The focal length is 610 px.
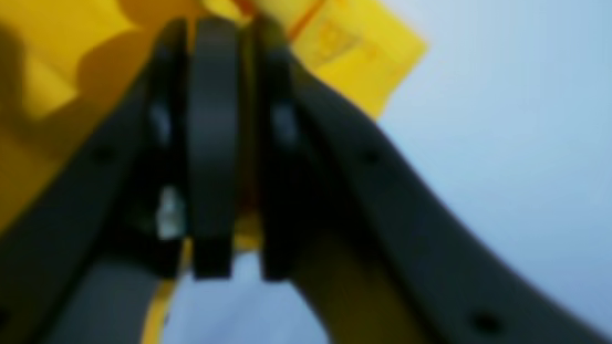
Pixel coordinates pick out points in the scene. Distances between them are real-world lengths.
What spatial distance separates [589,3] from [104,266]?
10.36 inches

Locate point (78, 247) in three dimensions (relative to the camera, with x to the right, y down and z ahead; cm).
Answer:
(-2.6, 0.8, 6.7)

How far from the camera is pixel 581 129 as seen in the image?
0.946 feet

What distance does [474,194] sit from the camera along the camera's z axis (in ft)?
0.910

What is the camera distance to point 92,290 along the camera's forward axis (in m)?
0.067

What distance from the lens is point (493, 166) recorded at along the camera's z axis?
0.905ft

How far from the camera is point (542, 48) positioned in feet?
0.877

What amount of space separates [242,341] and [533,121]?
15.6cm

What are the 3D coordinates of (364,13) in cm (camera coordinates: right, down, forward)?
(2.1, -6.0, 22.6)

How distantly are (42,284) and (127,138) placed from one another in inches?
1.12

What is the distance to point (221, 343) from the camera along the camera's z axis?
0.827 feet

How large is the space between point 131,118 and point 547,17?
0.225 metres

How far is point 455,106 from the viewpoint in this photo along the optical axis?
258 millimetres

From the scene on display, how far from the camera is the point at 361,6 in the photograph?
0.739 ft

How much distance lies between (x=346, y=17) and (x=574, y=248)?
0.554ft

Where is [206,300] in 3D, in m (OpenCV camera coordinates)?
(-0.040, 0.050, 0.242)

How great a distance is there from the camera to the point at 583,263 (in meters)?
0.315
